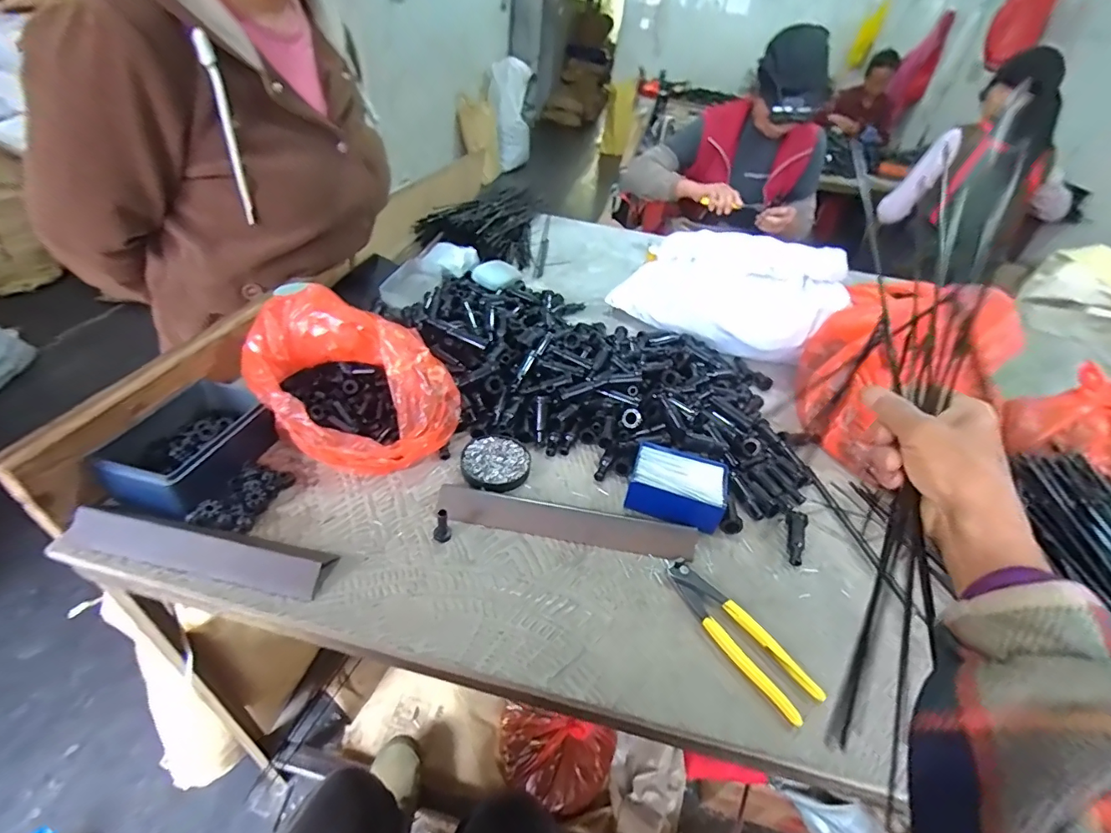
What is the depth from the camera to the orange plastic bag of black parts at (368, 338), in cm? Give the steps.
Opposite edges: (245, 336), (450, 438)
Physical span across the view: about 27.5 cm
Span in the image = sqrt((450 - 245)^2 + (438 - 336)^2) = 229 px
Focal length: about 490 px
Depth = focal length * physical span / span in the image = 490 * 27.5 / 229 = 58.8 cm
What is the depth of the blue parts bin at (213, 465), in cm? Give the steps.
Opposite edges: (114, 500), (258, 401)
Physical span across the view: about 19.1 cm
Span in the image = sqrt((258 - 114)^2 + (500 - 401)^2) = 175 px
Depth = focal length * physical span / span in the image = 490 * 19.1 / 175 = 53.5 cm
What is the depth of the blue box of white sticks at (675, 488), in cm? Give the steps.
Opposite edges: (629, 476), (727, 505)
Physical span across the view: about 12.1 cm
Span in the image = sqrt((727 - 629)^2 + (505 - 476)^2) = 102 px
Depth = focal length * physical span / span in the image = 490 * 12.1 / 102 = 58.1 cm
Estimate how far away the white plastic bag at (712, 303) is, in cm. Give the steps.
Opposite edges: (632, 273), (842, 309)
Physical span across the view: about 37.0 cm
Span in the image = sqrt((842 - 632)^2 + (309 - 273)^2) = 213 px
Depth = focal length * physical span / span in the image = 490 * 37.0 / 213 = 85.1 cm
